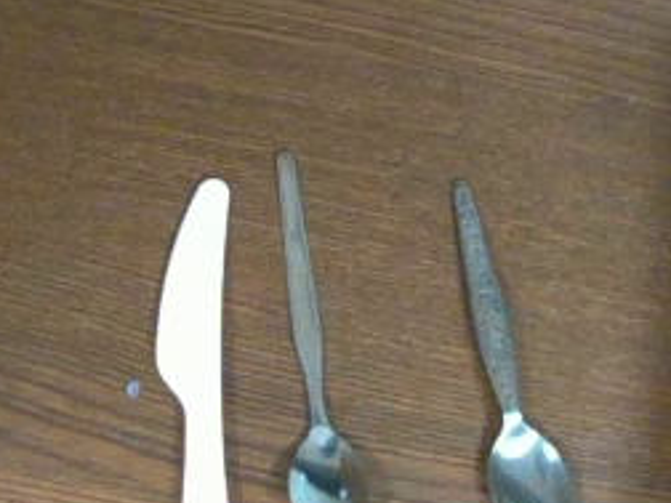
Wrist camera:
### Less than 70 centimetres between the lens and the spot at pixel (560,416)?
Yes

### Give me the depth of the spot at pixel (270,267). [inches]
12.2 inches

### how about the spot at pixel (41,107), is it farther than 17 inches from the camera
No

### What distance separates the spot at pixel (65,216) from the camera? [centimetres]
30.8 centimetres

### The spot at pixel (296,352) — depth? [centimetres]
30.5 centimetres

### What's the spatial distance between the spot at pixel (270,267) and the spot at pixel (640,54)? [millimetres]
165 millimetres

